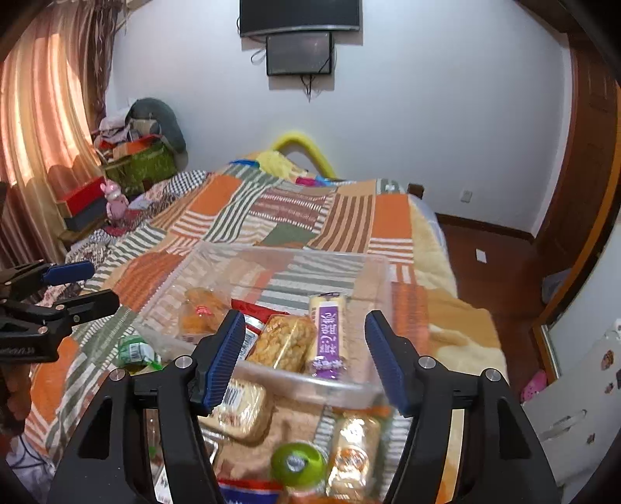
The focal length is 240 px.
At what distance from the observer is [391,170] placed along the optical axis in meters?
1.44

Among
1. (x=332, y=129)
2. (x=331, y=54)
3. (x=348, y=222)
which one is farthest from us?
(x=332, y=129)

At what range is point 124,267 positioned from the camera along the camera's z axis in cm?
43.9

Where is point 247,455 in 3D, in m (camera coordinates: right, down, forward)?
(-0.050, 0.177, 0.157)

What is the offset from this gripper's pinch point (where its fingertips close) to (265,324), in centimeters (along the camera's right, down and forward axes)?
(-4.2, 3.6, 12.2)

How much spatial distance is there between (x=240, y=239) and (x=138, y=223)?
0.60 metres

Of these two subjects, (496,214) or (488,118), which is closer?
(488,118)

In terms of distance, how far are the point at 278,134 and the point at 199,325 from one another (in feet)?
4.85

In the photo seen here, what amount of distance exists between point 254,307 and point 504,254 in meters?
1.80

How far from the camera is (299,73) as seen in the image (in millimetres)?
1084

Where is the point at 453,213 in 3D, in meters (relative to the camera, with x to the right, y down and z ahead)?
(1.121, -0.328, 1.520)

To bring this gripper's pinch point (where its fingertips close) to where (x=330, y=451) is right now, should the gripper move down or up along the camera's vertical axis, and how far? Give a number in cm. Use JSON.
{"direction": "down", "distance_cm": 12.2}

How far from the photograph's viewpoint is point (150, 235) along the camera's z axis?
58.0cm

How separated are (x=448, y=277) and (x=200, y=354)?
19.67 inches

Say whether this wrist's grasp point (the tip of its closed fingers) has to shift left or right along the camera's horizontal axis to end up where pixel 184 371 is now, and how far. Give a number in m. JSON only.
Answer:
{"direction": "left", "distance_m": 0.041}

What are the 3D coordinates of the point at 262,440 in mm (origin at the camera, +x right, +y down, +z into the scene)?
(-37, 167, 170)

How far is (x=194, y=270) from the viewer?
0.31 metres

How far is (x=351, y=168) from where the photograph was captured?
1.49m

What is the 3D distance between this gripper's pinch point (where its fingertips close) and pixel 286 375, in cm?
6.2

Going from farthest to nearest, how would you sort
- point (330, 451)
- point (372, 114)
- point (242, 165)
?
1. point (372, 114)
2. point (242, 165)
3. point (330, 451)

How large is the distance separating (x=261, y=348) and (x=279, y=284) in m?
0.13

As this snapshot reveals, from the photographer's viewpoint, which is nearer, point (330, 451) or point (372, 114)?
point (330, 451)

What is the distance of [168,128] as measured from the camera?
134.4 cm

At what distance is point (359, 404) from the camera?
0.18 meters

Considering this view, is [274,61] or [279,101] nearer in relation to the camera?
[274,61]

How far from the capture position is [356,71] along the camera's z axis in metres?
1.08

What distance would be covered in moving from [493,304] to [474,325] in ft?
3.51
